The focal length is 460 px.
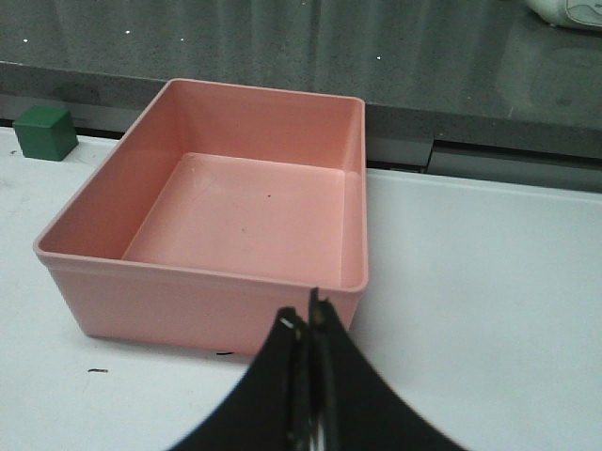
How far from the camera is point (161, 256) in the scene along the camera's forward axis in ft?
1.535

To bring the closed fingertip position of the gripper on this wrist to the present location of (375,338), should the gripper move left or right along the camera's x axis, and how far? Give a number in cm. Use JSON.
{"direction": "right", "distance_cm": 6.6}

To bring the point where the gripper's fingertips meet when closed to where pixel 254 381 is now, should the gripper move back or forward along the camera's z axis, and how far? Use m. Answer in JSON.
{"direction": "back", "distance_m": 0.037}

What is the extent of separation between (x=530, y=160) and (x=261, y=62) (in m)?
0.390

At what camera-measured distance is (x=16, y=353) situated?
377 mm

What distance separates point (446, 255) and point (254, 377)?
457mm

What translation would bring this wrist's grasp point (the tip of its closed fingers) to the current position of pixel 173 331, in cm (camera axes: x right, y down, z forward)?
(-10.3, 6.2, 25.7)

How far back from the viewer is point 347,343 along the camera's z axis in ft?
0.303

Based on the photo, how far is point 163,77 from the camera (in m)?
0.595

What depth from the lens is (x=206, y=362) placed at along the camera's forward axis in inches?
15.05

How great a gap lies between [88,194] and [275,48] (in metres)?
0.422

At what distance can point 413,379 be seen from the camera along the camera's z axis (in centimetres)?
38.3

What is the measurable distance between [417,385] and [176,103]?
0.422m

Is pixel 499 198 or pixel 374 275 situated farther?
pixel 499 198

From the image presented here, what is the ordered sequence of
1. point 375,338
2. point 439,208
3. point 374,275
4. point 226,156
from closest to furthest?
point 375,338 < point 374,275 < point 439,208 < point 226,156

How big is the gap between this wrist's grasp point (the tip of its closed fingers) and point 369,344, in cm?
30.8

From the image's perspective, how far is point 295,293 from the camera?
1.061 ft

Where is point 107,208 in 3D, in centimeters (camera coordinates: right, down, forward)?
(-17.4, -0.6, 42.5)

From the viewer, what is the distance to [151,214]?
51.7 cm

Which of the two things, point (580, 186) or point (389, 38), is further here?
point (389, 38)

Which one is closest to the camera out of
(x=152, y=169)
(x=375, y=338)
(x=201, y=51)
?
(x=375, y=338)

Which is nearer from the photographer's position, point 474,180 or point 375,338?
point 375,338

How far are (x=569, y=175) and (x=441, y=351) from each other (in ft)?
1.175

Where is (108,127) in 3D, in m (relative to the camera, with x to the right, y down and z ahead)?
(-0.261, -0.121, 0.643)

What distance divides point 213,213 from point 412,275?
0.229 m

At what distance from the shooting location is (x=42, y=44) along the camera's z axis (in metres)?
0.647

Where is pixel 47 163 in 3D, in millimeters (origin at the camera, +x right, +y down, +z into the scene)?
(-316, -65, 590)
